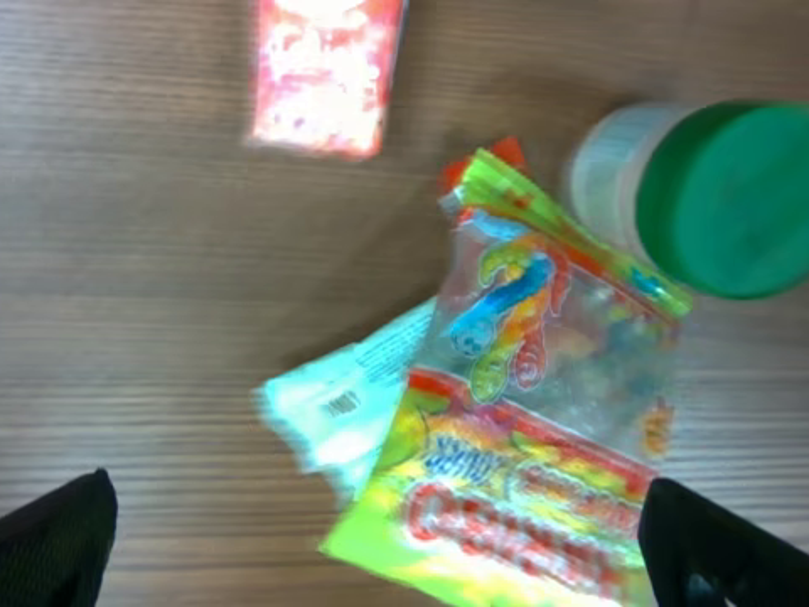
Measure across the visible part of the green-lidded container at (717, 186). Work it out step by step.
True size ~ 6.5 cm
Edges: (717, 103), (717, 295)
Apparent size = 295 - 103 = 192 px
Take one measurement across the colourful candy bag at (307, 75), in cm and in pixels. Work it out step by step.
True size ~ 4.9 cm
Edges: (258, 73), (389, 79)
Apparent size = sqrt((389 - 258)**2 + (79 - 73)**2) = 131 px
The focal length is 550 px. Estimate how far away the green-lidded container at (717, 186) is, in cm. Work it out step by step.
Distance = focal length * true size / apparent size = 550 * 6.5 / 192 = 18.6 cm
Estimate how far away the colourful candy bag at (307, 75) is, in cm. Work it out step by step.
Distance = focal length * true size / apparent size = 550 * 4.9 / 131 = 20.6 cm
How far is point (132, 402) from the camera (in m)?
0.272
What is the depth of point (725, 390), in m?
0.302
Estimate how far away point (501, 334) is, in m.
0.216
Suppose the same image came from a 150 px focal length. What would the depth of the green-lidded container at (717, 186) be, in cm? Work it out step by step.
Distance = focal length * true size / apparent size = 150 * 6.5 / 192 = 5.1 cm
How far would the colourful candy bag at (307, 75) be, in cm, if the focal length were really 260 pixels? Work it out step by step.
Distance = focal length * true size / apparent size = 260 * 4.9 / 131 = 9.7 cm
